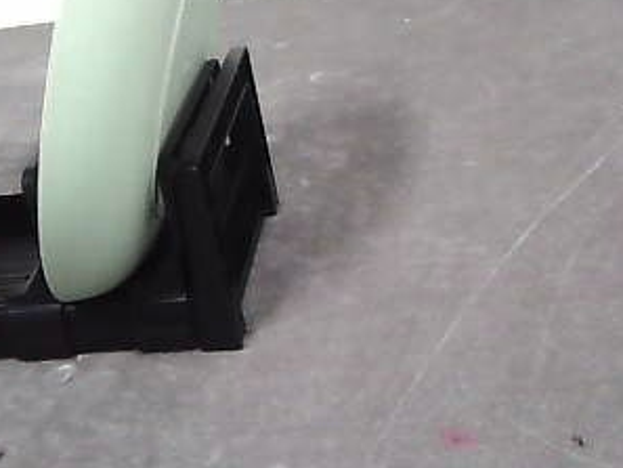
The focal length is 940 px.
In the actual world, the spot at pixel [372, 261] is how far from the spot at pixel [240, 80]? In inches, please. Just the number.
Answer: 3.7
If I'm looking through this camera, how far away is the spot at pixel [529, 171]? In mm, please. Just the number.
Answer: 444
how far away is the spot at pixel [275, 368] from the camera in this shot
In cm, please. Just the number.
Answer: 34.5
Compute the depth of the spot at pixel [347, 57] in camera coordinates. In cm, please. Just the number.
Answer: 60.8
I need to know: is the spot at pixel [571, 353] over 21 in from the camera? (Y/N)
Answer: N.
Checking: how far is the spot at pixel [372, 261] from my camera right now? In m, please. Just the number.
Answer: 0.399
